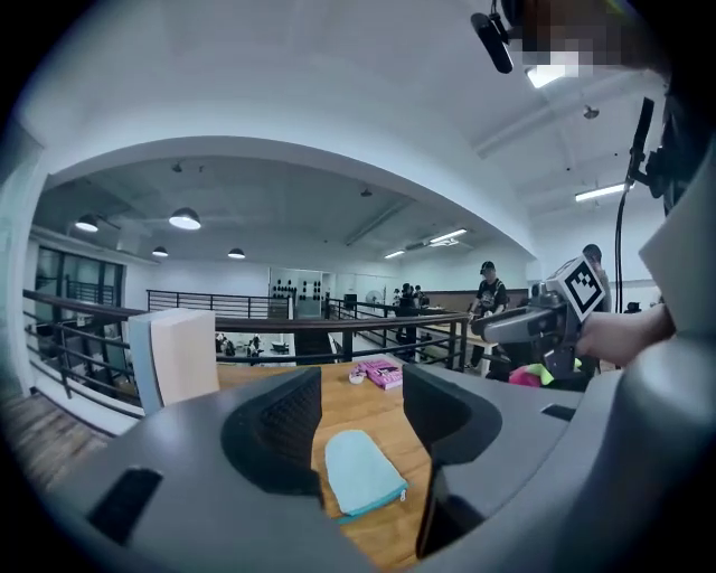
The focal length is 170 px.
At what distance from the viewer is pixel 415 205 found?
3.740m

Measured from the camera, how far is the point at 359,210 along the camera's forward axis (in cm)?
421.2

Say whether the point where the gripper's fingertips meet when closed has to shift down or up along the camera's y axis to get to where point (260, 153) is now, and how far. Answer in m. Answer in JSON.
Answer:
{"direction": "up", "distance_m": 0.981}

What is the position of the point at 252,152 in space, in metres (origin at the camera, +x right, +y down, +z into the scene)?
(-0.752, -0.933, 0.891)

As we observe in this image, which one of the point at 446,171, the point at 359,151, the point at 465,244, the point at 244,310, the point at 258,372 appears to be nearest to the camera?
the point at 258,372

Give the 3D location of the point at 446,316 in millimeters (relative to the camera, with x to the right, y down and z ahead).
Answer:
(802, 286, 1431)

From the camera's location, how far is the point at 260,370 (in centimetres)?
69.5

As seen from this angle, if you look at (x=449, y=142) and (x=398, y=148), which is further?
(x=449, y=142)

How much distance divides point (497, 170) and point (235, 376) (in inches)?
172.19

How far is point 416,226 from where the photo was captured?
4.827 metres

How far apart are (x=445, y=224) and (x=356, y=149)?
4309 mm

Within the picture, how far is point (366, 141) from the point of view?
1137 mm

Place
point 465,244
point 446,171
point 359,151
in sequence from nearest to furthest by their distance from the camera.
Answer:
point 359,151 → point 446,171 → point 465,244

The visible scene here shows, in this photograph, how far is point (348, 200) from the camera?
376.2 cm

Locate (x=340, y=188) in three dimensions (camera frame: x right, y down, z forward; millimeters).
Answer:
(-389, -2042, 3283)

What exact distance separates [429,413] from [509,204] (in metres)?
3.914

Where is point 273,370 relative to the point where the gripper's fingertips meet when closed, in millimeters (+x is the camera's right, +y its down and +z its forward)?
(-425, 367, 612)

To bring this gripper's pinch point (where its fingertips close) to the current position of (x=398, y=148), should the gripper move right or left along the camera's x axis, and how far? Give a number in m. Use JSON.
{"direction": "right", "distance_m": 0.357}

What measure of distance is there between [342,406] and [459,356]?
1.546 meters

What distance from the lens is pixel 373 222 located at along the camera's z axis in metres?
4.698

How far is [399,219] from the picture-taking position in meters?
4.517

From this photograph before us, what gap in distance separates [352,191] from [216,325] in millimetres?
3561

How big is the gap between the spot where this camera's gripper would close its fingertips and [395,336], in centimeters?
301.6

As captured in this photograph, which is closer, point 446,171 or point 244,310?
point 446,171

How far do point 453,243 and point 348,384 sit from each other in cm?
506.4

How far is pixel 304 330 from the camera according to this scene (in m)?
0.943

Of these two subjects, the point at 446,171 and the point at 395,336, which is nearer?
the point at 446,171
